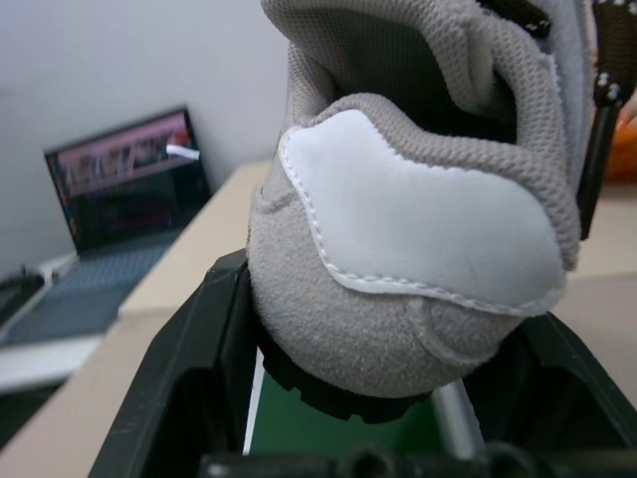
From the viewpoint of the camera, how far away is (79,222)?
80.1cm

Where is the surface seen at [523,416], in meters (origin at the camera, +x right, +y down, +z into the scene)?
(0.035, 0.031, 0.067)

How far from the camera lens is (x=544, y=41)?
0.061 metres

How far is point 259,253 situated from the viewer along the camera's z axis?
7.6 cm

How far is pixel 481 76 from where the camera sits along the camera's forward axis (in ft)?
0.202

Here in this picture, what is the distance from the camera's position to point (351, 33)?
75 mm

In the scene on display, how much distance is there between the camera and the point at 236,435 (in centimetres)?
6.6

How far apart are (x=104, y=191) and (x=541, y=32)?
33.64 inches

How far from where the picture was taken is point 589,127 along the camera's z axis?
6.3cm

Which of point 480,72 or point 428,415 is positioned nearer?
point 480,72

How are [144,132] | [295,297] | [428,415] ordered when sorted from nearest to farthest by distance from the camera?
[295,297] < [428,415] < [144,132]

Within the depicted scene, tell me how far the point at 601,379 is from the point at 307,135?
62 mm

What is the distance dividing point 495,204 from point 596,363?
0.034 meters

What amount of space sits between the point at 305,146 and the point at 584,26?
4.8 cm

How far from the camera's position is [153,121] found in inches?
28.65

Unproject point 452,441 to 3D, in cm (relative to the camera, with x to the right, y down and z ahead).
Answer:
(4.9, 7.4, 14.2)

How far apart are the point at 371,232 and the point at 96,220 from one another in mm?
864

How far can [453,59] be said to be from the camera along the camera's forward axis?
0.059 m

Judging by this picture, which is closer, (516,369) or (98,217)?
(516,369)

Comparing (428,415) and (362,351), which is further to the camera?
(428,415)

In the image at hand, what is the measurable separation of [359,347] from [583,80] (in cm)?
5.4

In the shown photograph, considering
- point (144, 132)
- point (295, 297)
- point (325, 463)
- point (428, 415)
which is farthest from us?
point (144, 132)

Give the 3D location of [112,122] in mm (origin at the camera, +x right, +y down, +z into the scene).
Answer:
(-399, -227, 759)
